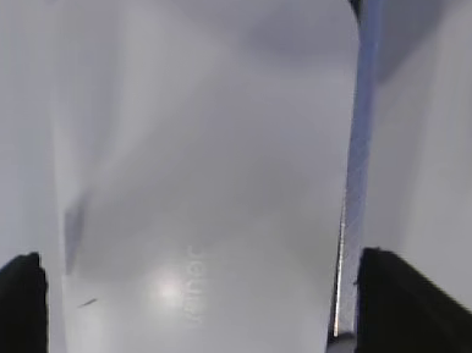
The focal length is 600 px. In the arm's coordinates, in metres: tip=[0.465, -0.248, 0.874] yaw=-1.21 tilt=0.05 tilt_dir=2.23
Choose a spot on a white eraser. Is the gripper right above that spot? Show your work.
White eraser: at (202, 200)
Going straight down, the gripper lands at: (200, 254)
Error right in the image ≈ 0.000 m
Error up in the image ≈ 0.013 m
Image right, in the arm's axes = (cos(yaw), sin(yaw)) = (cos(-1.21), sin(-1.21)) = (0.353, -0.936)
Image up, in the arm's axes = (-sin(yaw), cos(yaw)) = (0.936, 0.353)
Move = error right × image right + error up × image up = 0.000 × (0.353, -0.936) + 0.013 × (0.936, 0.353) = (0.012, 0.005) m
Target = tip + move = (0.465, -0.248) + (0.012, 0.005) = (0.477, -0.243) m
Distance to move = √(0.012² + 0.005²) = 0.013 m
Lined up (within 0.02 m)? 0.013 < 0.02, so yes
